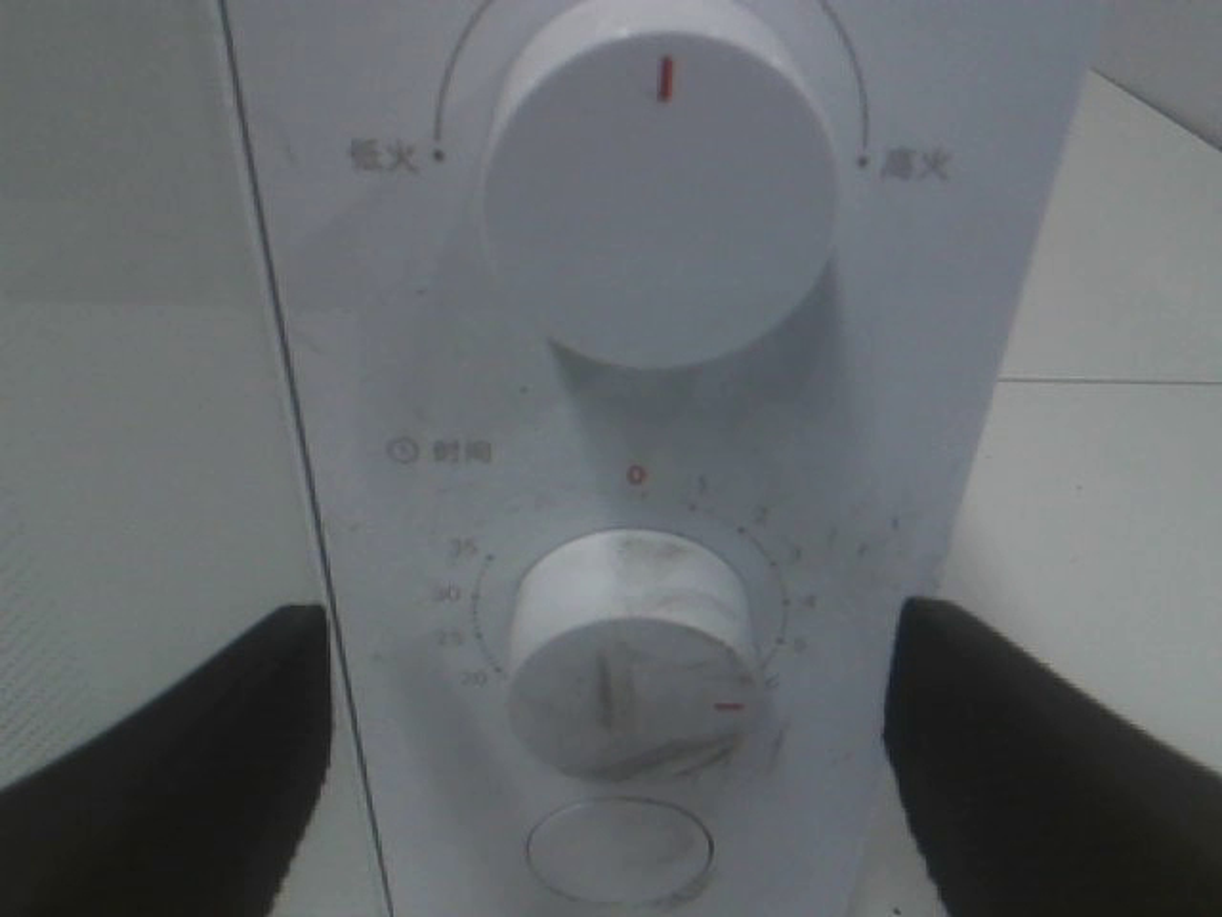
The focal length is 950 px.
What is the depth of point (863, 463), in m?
0.141
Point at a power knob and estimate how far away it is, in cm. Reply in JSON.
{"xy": [659, 201], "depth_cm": 10.2}
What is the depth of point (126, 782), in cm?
7.7
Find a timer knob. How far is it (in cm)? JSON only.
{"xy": [631, 648], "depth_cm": 13.6}
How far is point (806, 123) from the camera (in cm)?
9.8
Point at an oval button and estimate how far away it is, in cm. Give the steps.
Position in the image: (615, 849)
Edges: (529, 852), (711, 852)
Apparent size = 711 − 529 = 182 px
Actual size ≈ 3.6 cm
Distance from the camera = focal length × actual size ÷ apparent size = 950 × 3.6 ÷ 182 = 18.8 cm
